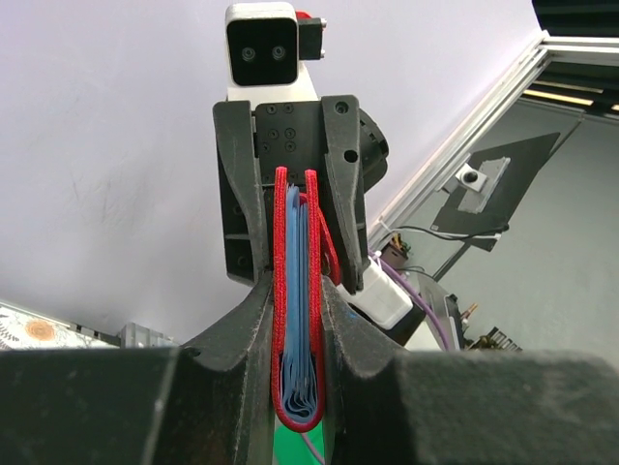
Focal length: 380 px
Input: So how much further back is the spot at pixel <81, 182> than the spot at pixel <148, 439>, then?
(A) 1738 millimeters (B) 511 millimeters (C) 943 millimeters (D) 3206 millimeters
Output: B
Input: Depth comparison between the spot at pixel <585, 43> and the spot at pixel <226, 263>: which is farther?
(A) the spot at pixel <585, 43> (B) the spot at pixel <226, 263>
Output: A
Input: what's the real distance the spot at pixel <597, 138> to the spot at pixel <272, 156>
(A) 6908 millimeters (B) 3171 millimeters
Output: B
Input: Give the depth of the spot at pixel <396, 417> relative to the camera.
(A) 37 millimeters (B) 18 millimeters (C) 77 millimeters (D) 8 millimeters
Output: A
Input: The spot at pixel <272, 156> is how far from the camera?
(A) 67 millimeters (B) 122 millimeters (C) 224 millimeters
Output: C
